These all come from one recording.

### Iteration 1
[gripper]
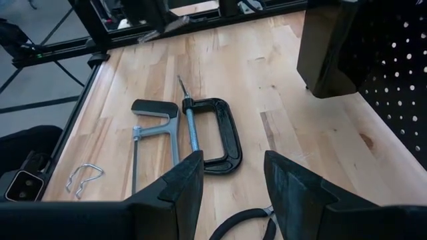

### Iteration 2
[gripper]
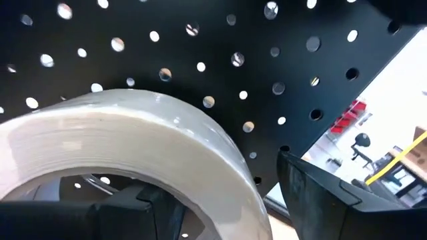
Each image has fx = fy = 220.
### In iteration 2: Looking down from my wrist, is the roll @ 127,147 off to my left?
Yes

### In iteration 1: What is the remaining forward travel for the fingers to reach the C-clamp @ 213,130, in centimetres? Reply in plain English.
Roughly 23.9 centimetres.

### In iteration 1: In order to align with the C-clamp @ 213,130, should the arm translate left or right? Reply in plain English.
Left, as far as I can tell.

